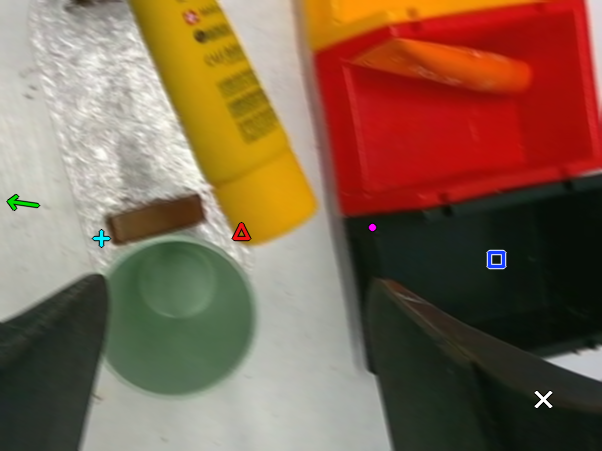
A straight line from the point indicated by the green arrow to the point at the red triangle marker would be 287 mm long.
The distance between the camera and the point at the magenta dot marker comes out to 391 mm.
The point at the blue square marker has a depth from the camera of 461 mm.
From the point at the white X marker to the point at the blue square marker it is 411 mm.
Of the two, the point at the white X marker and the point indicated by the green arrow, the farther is the point indicated by the green arrow.
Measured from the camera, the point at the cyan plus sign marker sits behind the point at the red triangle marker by 224 mm.
